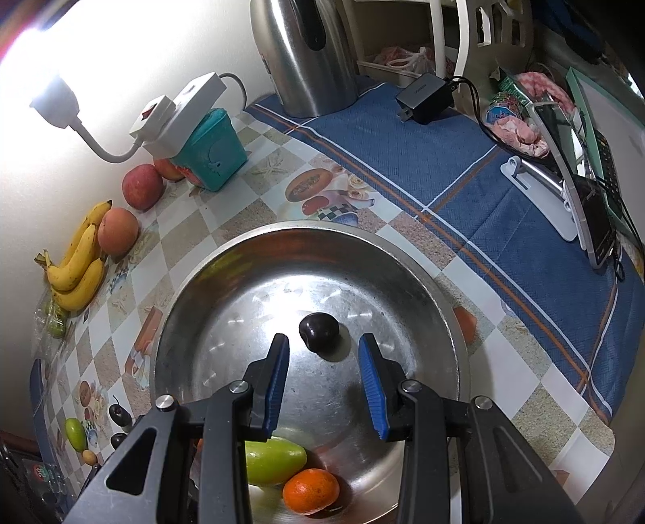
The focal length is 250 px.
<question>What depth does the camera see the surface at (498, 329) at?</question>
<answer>The surface at (498, 329) has a depth from the camera of 5.6 inches.</answer>
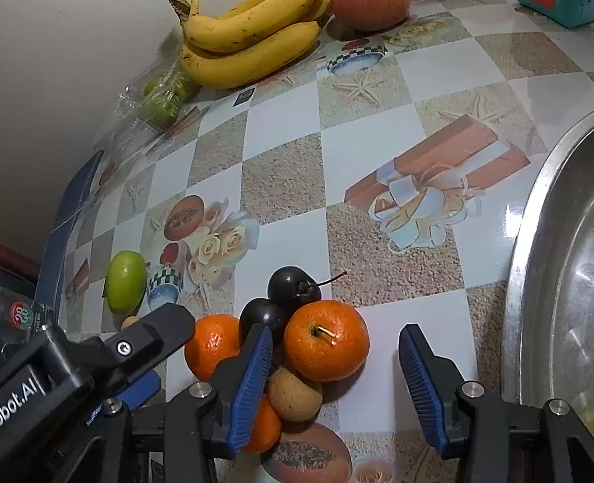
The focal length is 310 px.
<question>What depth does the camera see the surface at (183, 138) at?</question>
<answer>The surface at (183, 138) has a depth from the camera of 12.0 inches.</answer>
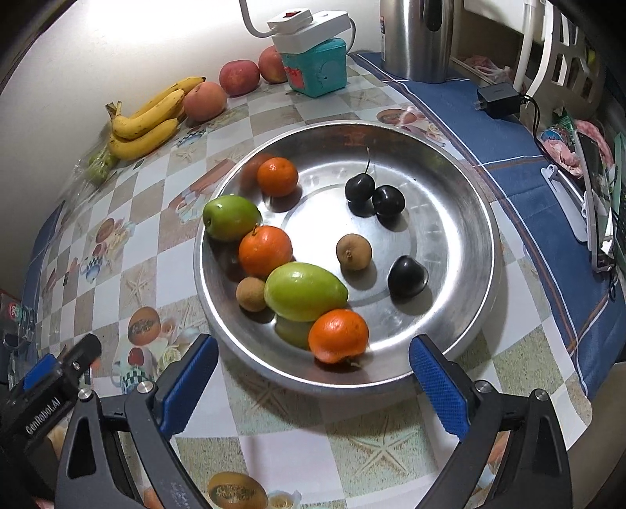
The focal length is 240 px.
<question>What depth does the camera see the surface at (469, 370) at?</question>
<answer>The surface at (469, 370) has a depth from the camera of 5.3 inches.</answer>
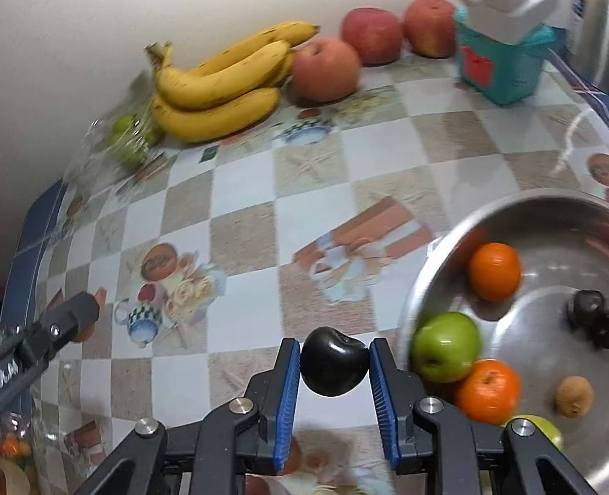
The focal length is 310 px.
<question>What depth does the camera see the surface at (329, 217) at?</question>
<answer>The surface at (329, 217) has a depth from the camera of 9.5 inches.</answer>
